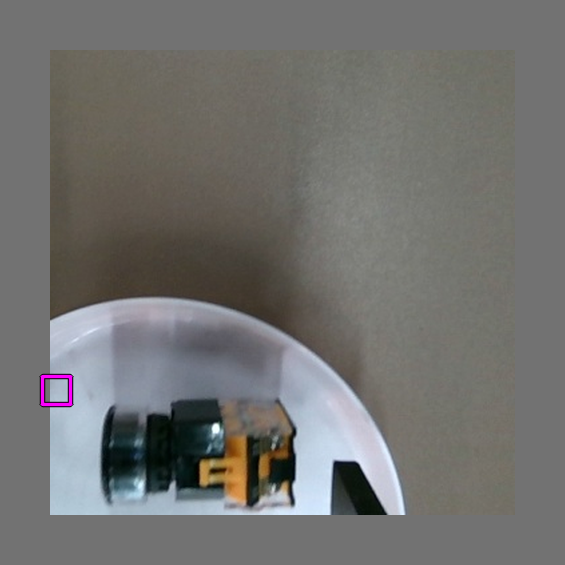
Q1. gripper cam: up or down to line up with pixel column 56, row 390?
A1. up

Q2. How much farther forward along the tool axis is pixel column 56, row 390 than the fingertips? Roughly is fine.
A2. roughly 5 cm

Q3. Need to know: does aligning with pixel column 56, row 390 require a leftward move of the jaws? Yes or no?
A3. yes

